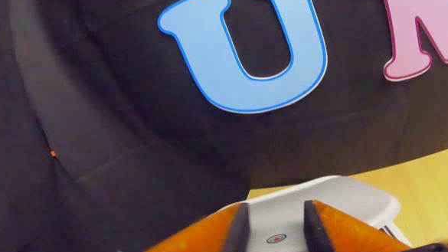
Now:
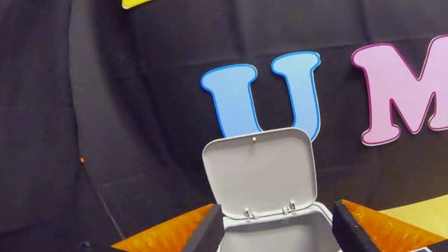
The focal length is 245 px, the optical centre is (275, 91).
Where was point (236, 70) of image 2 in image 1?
[201, 0]
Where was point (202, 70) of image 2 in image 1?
[158, 9]
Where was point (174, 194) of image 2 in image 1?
[165, 175]
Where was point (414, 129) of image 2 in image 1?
[447, 56]
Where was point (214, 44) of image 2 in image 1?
out of view
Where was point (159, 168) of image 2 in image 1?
[140, 144]
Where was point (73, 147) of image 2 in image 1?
[39, 143]
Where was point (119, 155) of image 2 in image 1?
[91, 139]
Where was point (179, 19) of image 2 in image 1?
out of view
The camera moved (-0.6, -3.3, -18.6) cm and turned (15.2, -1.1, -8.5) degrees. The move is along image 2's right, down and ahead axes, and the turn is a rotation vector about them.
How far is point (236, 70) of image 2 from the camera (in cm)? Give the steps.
Match in image 1: (201, 0)
Lens distortion: too large to triangulate
Estimated depth: about 68.0 cm
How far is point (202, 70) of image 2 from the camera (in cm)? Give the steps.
Match in image 1: (158, 9)
Lens distortion: too large to triangulate
Estimated depth: about 69.0 cm
